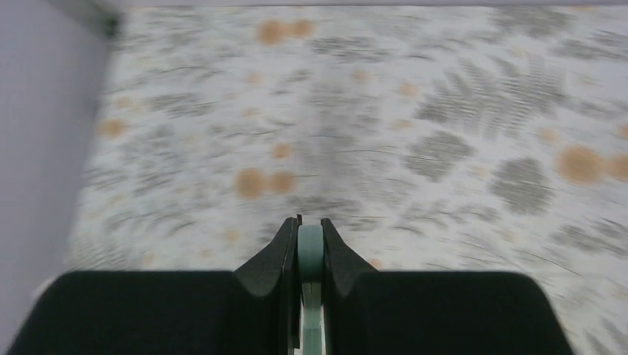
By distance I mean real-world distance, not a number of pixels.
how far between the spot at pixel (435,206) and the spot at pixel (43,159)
516 millimeters
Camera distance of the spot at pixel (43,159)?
434 millimeters
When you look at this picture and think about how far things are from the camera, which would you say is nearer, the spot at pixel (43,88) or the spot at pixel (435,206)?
The spot at pixel (435,206)
